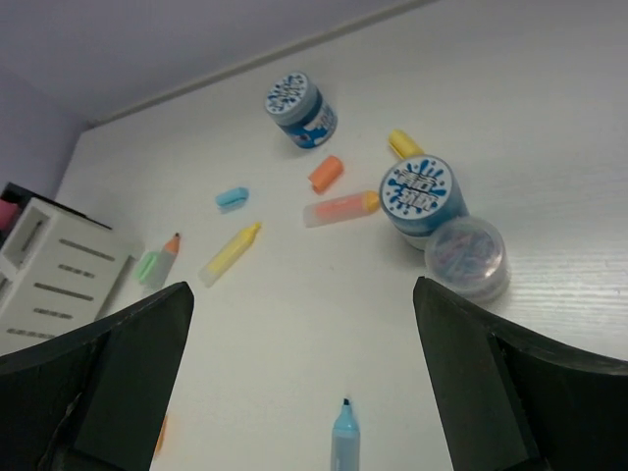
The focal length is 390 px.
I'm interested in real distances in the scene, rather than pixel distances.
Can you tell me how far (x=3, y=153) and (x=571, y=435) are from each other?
0.964 meters

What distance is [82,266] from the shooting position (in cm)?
52.0

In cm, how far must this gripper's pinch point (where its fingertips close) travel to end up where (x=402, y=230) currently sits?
20.0

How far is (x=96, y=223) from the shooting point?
0.646 m

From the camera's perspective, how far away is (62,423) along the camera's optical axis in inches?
2.90

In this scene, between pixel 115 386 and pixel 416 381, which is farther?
pixel 416 381

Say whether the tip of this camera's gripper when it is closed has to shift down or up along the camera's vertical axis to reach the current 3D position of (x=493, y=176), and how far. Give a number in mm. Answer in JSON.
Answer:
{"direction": "up", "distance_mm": 78}

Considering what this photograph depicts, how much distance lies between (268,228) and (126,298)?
0.254 meters

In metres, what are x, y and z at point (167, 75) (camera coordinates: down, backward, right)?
(-0.310, -0.730, -0.282)

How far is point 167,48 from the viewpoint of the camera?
66.8cm

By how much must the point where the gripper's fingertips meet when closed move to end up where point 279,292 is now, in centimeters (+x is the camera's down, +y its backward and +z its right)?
(4.1, -28.2, -3.5)

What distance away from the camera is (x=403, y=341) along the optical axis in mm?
344

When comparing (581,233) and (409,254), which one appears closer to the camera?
(581,233)

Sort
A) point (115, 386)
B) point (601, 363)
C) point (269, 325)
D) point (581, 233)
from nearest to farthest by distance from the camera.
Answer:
point (601, 363)
point (115, 386)
point (581, 233)
point (269, 325)

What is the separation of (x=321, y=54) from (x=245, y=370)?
1.431 feet

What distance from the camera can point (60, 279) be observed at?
0.502 m

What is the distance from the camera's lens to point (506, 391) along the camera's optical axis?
0.254 feet

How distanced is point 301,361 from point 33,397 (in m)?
0.336

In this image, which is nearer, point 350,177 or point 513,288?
point 513,288

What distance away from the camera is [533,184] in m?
0.339

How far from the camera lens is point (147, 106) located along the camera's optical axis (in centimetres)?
78.7

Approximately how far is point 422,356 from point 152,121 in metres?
0.643

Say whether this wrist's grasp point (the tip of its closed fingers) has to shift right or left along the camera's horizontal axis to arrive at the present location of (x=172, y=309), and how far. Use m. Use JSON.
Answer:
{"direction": "left", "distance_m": 0.042}

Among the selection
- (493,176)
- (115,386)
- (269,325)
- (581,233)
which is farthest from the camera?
(269,325)

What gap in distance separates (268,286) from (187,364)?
137 millimetres

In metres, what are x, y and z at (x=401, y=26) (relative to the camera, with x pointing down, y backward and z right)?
(-0.273, -0.494, 0.111)

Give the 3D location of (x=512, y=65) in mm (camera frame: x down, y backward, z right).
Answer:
(-178, -394, 202)
